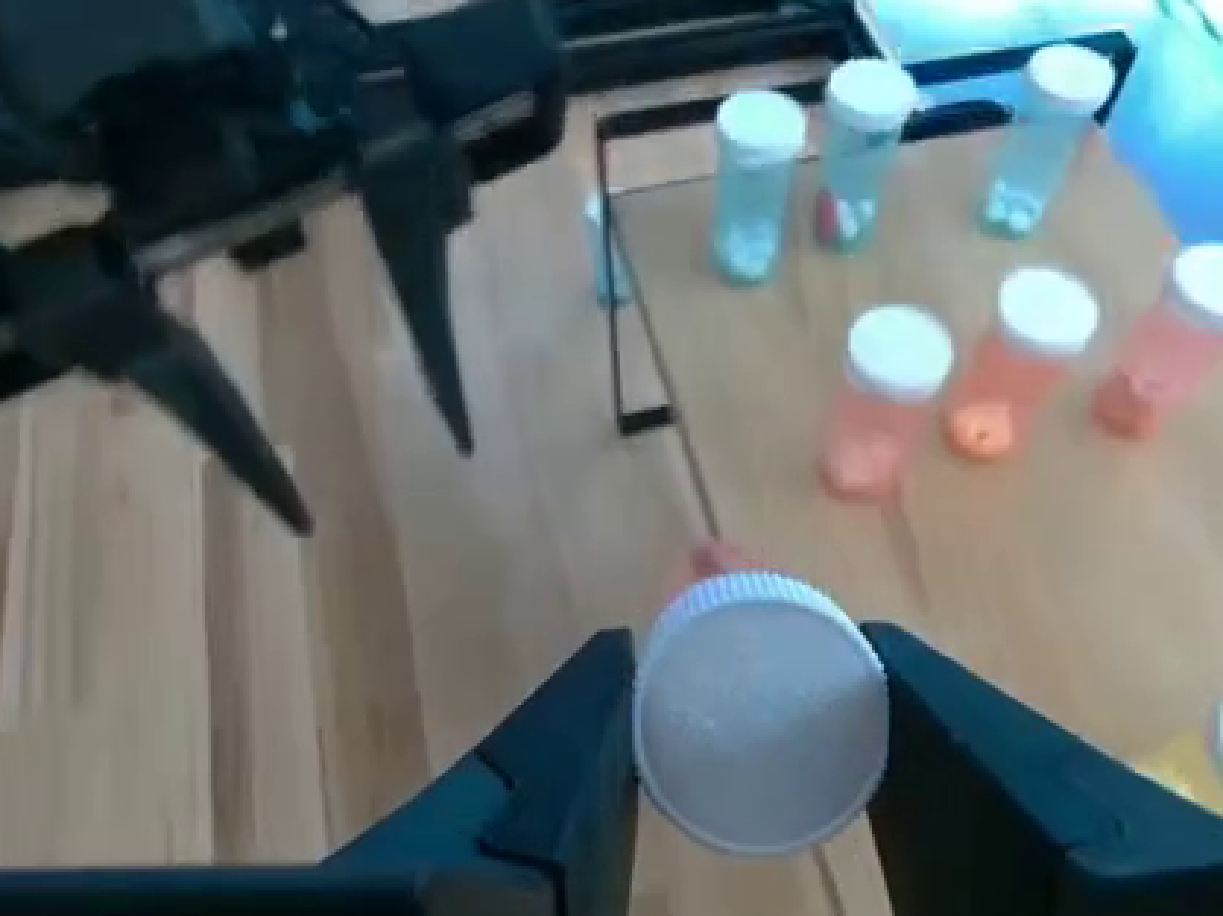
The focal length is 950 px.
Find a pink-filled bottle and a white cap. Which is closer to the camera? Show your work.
Pink-filled bottle: at (1212, 302), depth ≈ 24.9 cm
White cap: at (765, 697), depth ≈ 9.1 cm
Depths: 9.1 < 24.9
Closer to the camera: white cap
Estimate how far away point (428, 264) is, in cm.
25.7
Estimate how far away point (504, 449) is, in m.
0.47
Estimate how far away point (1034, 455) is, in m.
0.30
